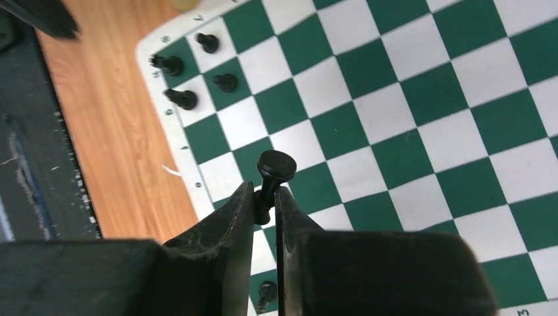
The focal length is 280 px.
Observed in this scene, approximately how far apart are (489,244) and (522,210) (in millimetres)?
32

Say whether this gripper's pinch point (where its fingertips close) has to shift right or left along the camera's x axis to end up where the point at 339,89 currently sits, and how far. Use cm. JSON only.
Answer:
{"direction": "right", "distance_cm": 5.6}

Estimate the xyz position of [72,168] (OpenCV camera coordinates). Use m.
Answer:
(-0.220, 0.013, 0.301)

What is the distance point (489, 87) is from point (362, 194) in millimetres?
117

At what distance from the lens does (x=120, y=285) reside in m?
0.031

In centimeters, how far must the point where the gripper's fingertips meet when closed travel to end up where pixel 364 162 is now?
10.7

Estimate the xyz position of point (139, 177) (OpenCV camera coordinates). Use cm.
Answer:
(-13.6, 2.1, 28.0)

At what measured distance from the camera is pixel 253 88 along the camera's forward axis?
0.241 metres

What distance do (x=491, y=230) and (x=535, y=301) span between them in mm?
58

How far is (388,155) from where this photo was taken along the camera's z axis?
0.218 meters

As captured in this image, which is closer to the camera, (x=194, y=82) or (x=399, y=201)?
(x=399, y=201)

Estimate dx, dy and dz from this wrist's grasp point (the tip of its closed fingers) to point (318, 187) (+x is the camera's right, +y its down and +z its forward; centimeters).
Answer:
(4.1, 0.8, 8.5)

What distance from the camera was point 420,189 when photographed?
21.4cm

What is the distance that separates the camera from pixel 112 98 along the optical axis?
27.9 cm

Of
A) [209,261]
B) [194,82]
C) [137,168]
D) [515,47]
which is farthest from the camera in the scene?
[137,168]

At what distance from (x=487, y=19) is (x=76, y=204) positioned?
40.8 centimetres

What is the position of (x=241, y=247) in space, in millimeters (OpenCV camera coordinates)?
(-12, 30, 93)

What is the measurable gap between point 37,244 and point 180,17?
26.1cm

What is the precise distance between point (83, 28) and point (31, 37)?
6.9 centimetres

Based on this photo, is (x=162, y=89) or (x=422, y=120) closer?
(x=422, y=120)

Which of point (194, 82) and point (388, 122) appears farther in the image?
point (194, 82)

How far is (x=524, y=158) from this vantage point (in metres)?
0.196

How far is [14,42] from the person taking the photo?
0.301 m

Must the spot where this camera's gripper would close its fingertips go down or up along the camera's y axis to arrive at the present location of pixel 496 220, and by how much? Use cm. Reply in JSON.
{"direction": "down", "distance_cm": 2.8}

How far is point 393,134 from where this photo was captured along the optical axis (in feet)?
0.707

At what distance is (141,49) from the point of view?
264 mm

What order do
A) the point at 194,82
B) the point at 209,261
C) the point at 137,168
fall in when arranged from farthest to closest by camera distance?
the point at 137,168 → the point at 194,82 → the point at 209,261
